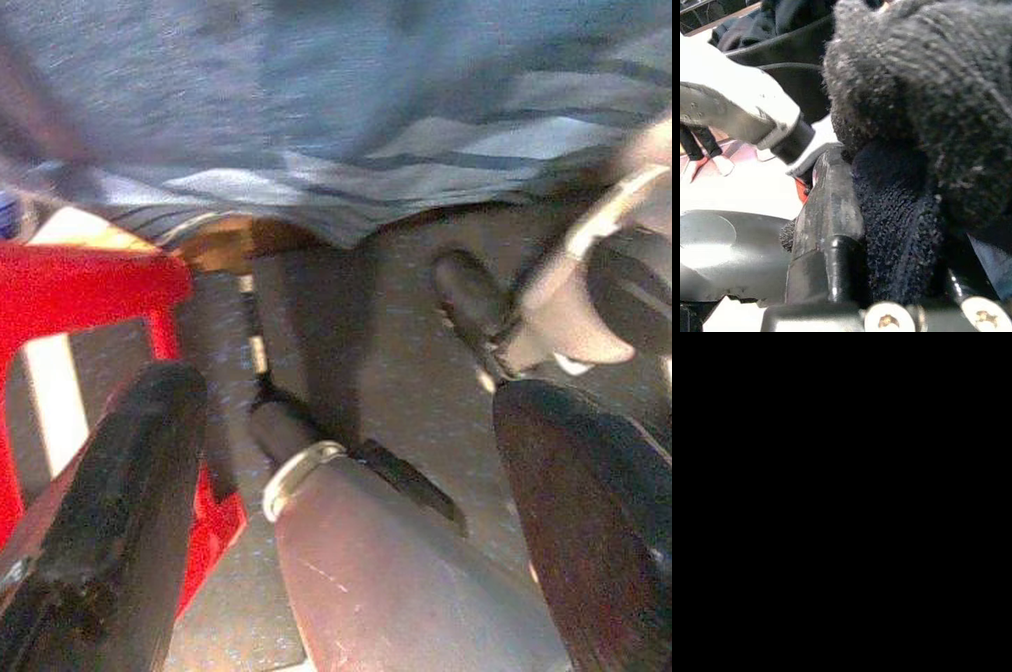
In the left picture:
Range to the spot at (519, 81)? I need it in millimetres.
293 millimetres
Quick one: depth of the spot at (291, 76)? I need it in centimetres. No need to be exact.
26 centimetres
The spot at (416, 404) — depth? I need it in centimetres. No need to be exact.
70 centimetres
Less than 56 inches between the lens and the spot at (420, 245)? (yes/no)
yes
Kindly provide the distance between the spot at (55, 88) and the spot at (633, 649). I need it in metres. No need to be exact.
0.28 metres
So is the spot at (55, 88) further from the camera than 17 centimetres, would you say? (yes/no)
yes
